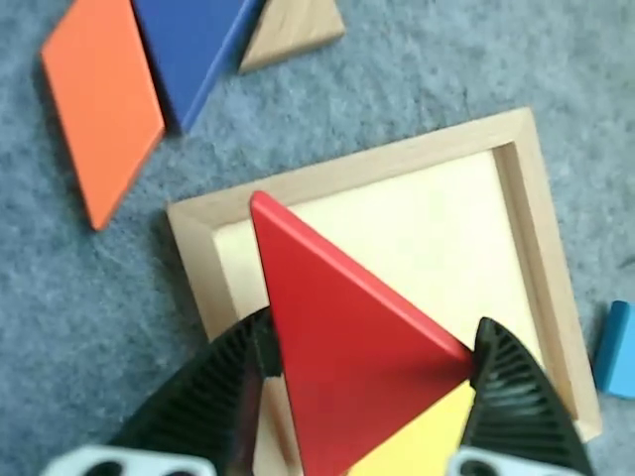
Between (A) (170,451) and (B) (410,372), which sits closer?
(A) (170,451)

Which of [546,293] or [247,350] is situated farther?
[546,293]

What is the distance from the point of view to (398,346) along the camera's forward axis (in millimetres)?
104

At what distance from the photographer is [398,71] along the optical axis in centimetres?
14.6

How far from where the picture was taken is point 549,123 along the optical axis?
160mm

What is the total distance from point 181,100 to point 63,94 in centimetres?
2.8

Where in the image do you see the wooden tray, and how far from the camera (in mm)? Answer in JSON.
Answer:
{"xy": [397, 158], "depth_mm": 138}

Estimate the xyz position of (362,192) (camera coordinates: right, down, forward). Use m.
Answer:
(0.011, -0.014, 0.140)

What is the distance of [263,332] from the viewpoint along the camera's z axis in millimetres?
107

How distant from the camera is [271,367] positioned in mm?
109

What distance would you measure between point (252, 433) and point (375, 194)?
8.0 centimetres

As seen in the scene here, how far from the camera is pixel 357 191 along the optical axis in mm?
140

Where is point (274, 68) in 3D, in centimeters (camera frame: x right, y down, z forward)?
(-1.7, -5.2, 13.7)

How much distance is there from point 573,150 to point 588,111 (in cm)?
1.6

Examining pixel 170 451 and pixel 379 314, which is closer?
pixel 170 451

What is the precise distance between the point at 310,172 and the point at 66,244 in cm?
7.1

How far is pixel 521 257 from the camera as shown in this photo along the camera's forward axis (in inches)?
6.11

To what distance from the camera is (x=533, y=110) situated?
159mm

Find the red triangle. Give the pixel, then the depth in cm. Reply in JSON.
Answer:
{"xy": [342, 348], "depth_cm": 10.6}
